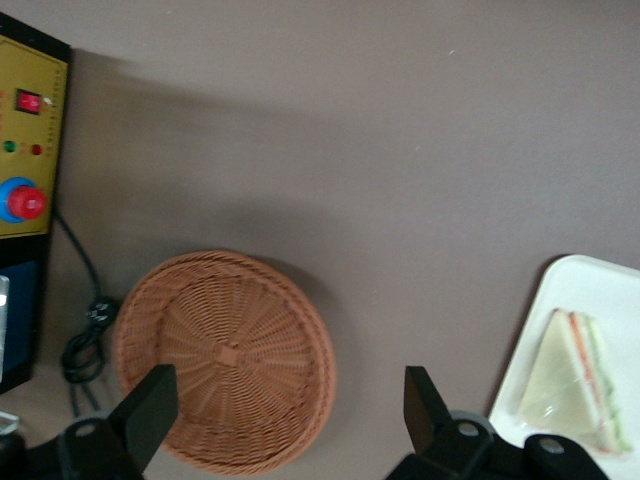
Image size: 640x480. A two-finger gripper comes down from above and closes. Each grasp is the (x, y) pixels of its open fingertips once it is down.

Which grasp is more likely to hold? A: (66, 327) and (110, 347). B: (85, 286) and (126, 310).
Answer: A

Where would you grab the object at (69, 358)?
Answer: [[71, 328], [106, 345]]

